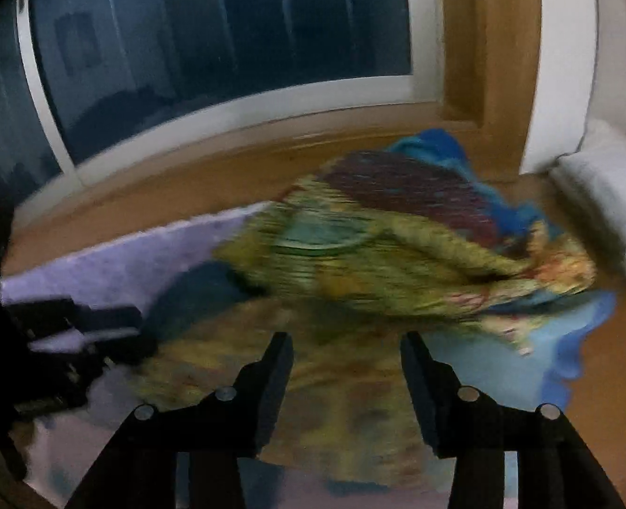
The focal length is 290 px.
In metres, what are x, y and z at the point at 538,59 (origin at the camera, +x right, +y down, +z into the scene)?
(0.274, -0.256, 0.218)

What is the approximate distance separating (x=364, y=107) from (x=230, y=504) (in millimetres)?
457

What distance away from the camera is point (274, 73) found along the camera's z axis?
36.9 centimetres

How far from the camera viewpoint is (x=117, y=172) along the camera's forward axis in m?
0.453

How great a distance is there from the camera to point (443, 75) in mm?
330

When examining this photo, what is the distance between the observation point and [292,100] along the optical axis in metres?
0.400

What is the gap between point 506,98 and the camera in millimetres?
275

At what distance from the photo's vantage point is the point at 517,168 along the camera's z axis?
13.47 inches

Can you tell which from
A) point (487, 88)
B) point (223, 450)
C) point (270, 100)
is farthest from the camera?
point (270, 100)

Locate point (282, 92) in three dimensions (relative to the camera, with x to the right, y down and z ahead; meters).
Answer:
(-0.051, -0.246, 0.391)

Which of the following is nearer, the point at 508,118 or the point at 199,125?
the point at 508,118

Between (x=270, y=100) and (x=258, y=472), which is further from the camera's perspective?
(x=270, y=100)

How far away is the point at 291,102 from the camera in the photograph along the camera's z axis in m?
0.401

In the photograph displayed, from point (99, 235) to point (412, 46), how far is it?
593mm

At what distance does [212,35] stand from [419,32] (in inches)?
11.67

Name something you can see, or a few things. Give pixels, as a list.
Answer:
- garment [385, 239]
- folded white cloth [620, 212]

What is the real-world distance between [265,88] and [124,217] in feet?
0.984

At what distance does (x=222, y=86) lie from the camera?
0.377 m
